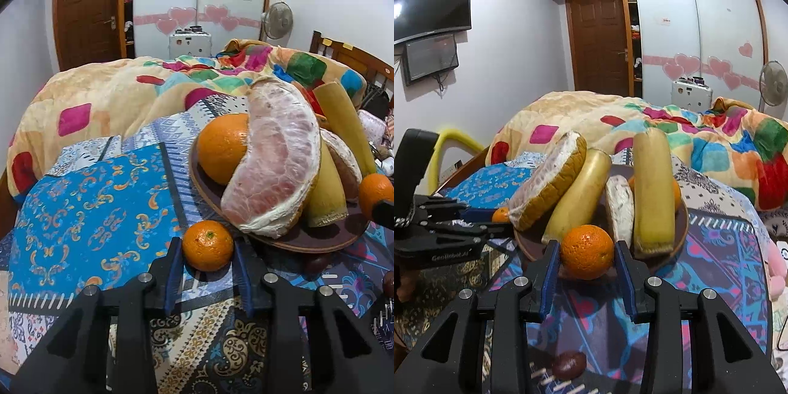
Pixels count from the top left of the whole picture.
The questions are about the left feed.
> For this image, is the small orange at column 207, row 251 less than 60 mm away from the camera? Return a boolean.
False
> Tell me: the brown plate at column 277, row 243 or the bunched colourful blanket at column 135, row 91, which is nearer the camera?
The brown plate sits closer.
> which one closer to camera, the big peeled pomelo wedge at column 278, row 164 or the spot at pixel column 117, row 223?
Should be the big peeled pomelo wedge at column 278, row 164.
